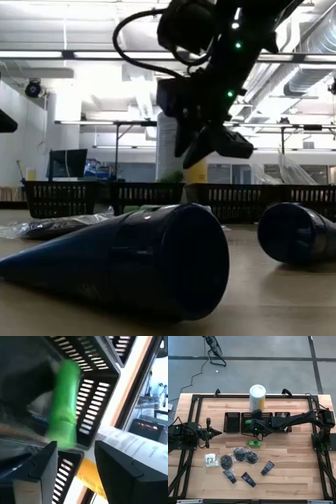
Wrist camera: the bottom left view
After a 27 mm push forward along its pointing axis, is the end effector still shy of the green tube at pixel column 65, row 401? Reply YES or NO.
YES

